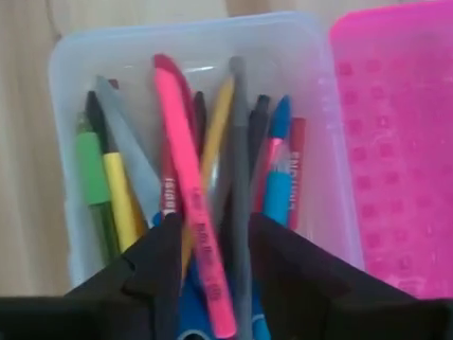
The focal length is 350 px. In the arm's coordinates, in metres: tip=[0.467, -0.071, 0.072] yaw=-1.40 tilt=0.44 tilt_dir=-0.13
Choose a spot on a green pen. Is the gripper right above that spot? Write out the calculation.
Green pen: pixel (89, 154)
Where the gripper would land: (189, 213)
Offset right in the picture: about -0.047 m
Offset up in the picture: about 0.027 m
Picture right, in the arm's axes = (cos(yaw), sin(yaw)) = (cos(-1.40), sin(-1.40)) = (0.170, -0.985)
Picture up, in the arm's axes = (-sin(yaw), cos(yaw)) = (0.985, 0.170)
Move = offset right * picture right + offset up * picture up = -0.047 * (0.170, -0.985) + 0.027 * (0.985, 0.170) = (0.019, 0.051) m
Goal = tip + move = (0.467, -0.071) + (0.019, 0.051) = (0.486, -0.020) m
Distance to move = sqrt(0.019^2 + 0.051^2) = 0.054 m
Lined up (within 0.02 m)? 0.054 >= 0.02, so no
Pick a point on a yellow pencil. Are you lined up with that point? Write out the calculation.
Yellow pencil: pixel (222, 102)
Where the gripper would land: (189, 213)
Offset right in the picture: about 0.019 m
Offset up in the picture: about 0.056 m
Picture right, in the arm's axes = (cos(yaw), sin(yaw)) = (cos(-1.40), sin(-1.40)) = (0.170, -0.985)
Picture up, in the arm's axes = (-sin(yaw), cos(yaw)) = (0.985, 0.170)
Move = offset right * picture right + offset up * picture up = 0.019 * (0.170, -0.985) + 0.056 * (0.985, 0.170) = (0.058, -0.009) m
Goal = tip + move = (0.467, -0.071) + (0.058, -0.009) = (0.525, -0.080) m
Distance to move = sqrt(0.058^2 + (-0.009)^2) = 0.059 m
Lined up (within 0.02 m)? 0.059 >= 0.02, so no
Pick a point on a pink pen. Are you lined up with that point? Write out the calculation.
Pink pen: pixel (183, 149)
Where the gripper would land: (189, 213)
Offset right in the picture: about -0.002 m
Offset up in the picture: about 0.030 m
Picture right, in the arm's axes = (cos(yaw), sin(yaw)) = (cos(-1.40), sin(-1.40)) = (0.170, -0.985)
Picture up, in the arm's axes = (-sin(yaw), cos(yaw)) = (0.985, 0.170)
Move = offset right * picture right + offset up * picture up = -0.002 * (0.170, -0.985) + 0.030 * (0.985, 0.170) = (0.029, 0.007) m
Goal = tip + move = (0.467, -0.071) + (0.029, 0.007) = (0.496, -0.064) m
Distance to move = sqrt(0.029^2 + 0.007^2) = 0.030 m
Lined up (within 0.02 m)? 0.030 >= 0.02, so no
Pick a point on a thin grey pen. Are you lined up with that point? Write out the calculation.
Thin grey pen: pixel (145, 182)
Where the gripper would land: (189, 213)
Offset right in the picture: about -0.020 m
Offset up in the picture: about 0.014 m
Picture right, in the arm's axes = (cos(yaw), sin(yaw)) = (cos(-1.40), sin(-1.40)) = (0.170, -0.985)
Picture up, in the arm's axes = (-sin(yaw), cos(yaw)) = (0.985, 0.170)
Move = offset right * picture right + offset up * picture up = -0.020 * (0.170, -0.985) + 0.014 * (0.985, 0.170) = (0.010, 0.022) m
Goal = tip + move = (0.467, -0.071) + (0.010, 0.022) = (0.477, -0.049) m
Distance to move = sqrt(0.010^2 + 0.022^2) = 0.024 m
Lined up (within 0.02 m)? 0.024 >= 0.02, so no
